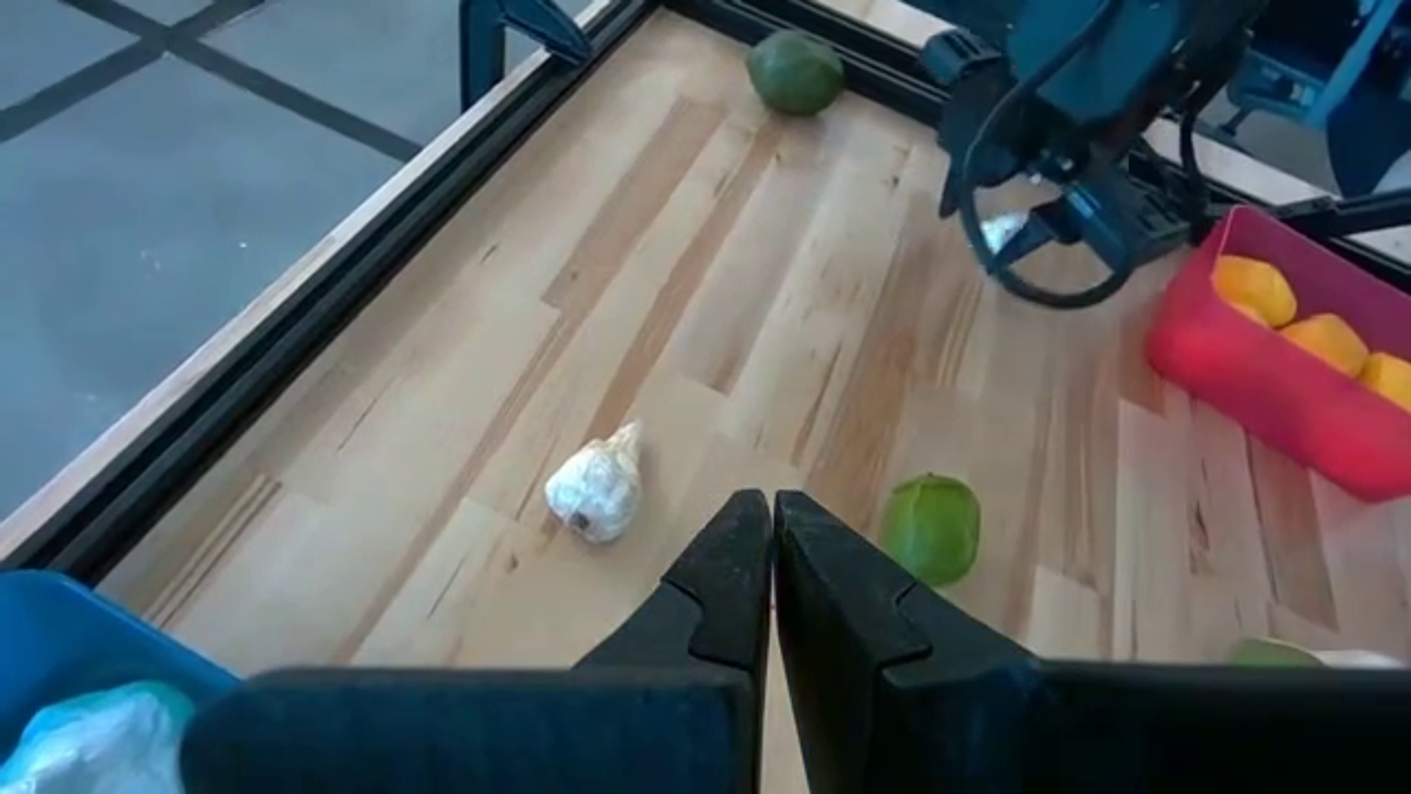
right or left: where does the blue basket near (80,649) have to go to get to the whitish garlic bulb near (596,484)?
right
Does the green fruit near (796,67) span more than 8.6 cm in width?
nope
For reaching the blue basket near (80,649), does the green fruit near (796,67) go up or down in the picture?
down
Direction check: does moving the green fruit near (796,67) to the blue basket near (80,649) mean going left or right in the image?
left
Which is it in the photo: is the green fruit near (796,67) up or down from the whitish garlic bulb?
up
